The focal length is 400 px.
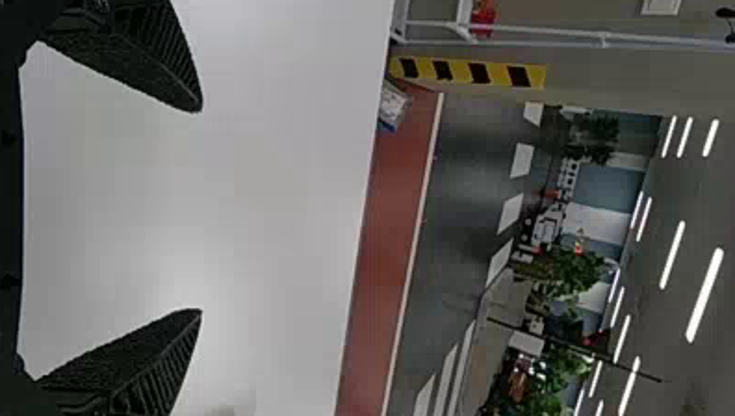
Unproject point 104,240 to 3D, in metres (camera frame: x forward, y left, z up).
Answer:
(0.274, 0.182, -0.023)

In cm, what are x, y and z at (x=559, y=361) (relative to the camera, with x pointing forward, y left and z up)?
(1018.7, -486.8, -388.4)

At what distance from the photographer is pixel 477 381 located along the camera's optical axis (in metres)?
7.869

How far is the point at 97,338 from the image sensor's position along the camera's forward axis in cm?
28.4

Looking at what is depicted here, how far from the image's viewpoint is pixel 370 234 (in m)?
2.534

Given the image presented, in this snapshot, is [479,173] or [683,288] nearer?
[479,173]

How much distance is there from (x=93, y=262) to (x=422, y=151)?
276.1 cm

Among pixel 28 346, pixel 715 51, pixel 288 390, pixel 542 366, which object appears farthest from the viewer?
pixel 542 366

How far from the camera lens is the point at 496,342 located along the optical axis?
8.827 m

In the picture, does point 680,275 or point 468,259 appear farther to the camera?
point 680,275

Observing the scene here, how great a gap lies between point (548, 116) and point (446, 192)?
19.672ft

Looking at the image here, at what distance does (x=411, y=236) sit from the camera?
10.245 ft

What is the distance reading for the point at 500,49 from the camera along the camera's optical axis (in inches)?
75.45

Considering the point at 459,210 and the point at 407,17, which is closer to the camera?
the point at 407,17

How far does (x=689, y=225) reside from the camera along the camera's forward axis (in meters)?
6.511

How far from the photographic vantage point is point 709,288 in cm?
500.9

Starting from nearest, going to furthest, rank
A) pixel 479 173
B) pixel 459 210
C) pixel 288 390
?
1. pixel 288 390
2. pixel 459 210
3. pixel 479 173

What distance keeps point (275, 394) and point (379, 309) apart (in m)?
2.481

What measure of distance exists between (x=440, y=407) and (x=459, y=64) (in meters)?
5.065

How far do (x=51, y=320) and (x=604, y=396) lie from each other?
1046.4 cm

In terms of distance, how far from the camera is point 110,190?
0.884 feet

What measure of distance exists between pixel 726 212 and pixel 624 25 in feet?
16.679

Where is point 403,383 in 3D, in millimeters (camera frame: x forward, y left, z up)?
(3836, -347, -1680)
